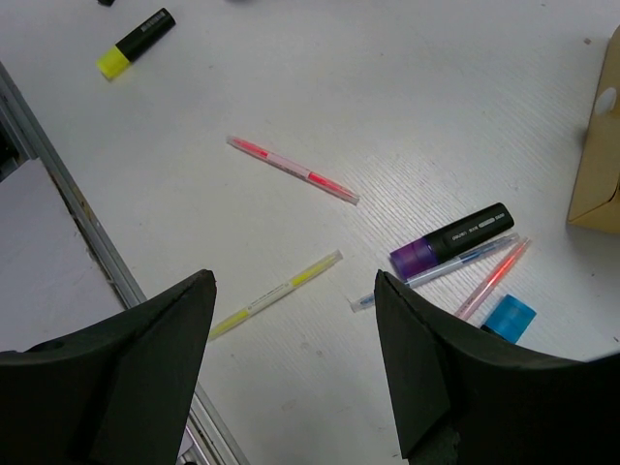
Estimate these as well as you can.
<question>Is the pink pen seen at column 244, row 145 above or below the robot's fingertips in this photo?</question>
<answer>Above.</answer>
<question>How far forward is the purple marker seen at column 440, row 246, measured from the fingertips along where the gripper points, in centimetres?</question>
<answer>Approx. 11.5 cm.</answer>
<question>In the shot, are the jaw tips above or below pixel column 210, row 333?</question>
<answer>Above.</answer>
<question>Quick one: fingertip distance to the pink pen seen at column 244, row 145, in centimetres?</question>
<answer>Approx. 27.4 cm.</answer>
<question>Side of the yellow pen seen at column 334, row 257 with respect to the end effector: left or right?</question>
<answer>Right.</answer>
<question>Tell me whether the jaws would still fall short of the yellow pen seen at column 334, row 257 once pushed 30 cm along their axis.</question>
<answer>Nope.</answer>
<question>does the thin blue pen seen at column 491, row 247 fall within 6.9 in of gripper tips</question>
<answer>Nope.</answer>
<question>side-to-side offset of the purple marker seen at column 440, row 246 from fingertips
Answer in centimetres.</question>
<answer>Right: 11.5 cm.</answer>
